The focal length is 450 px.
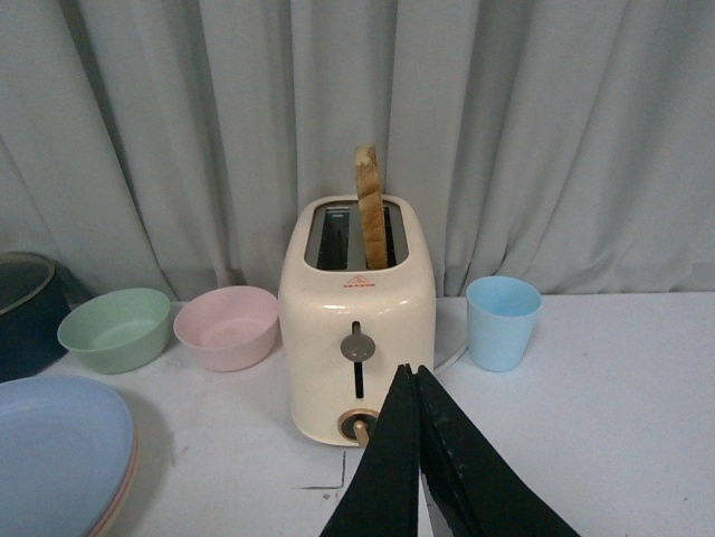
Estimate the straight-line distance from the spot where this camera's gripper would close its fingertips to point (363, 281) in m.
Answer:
0.24

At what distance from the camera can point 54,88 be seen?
0.42 m

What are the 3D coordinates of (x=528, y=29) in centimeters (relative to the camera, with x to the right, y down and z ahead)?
(15.2, -21.6, 39.1)

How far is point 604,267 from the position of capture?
556mm

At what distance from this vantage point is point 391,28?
40.6 cm

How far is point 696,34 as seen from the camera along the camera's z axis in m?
0.40

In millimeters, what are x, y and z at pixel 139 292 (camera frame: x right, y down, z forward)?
(-271, 23, 548)

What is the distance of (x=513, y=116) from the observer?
0.43 meters

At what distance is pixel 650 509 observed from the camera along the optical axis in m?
0.35

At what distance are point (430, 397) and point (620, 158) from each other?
494mm

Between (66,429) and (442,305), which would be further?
(442,305)

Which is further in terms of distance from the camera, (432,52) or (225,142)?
(225,142)

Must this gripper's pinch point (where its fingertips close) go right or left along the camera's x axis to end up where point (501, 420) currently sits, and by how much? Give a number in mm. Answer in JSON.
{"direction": "right", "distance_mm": 129}

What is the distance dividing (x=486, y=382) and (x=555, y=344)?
0.359 ft

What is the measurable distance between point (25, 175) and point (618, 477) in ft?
2.12

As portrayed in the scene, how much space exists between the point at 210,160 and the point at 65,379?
260mm

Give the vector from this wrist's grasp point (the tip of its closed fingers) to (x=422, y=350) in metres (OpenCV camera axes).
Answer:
(0.043, 0.038, 0.251)

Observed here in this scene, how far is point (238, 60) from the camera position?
40.1 centimetres

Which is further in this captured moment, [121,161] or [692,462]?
[121,161]

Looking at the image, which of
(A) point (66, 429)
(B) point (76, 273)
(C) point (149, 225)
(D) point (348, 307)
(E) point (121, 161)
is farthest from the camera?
(B) point (76, 273)

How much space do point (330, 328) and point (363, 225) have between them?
9.7 centimetres

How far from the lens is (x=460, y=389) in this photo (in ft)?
1.50

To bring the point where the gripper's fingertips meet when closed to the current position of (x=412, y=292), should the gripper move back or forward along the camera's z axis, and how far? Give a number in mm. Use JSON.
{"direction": "forward", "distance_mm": 233}

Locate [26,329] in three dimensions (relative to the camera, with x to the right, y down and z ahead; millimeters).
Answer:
(-353, 59, 469)

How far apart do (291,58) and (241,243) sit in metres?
0.21

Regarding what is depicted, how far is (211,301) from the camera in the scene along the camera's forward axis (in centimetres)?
53.9

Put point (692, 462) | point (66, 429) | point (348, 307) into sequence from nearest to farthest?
1. point (348, 307)
2. point (692, 462)
3. point (66, 429)
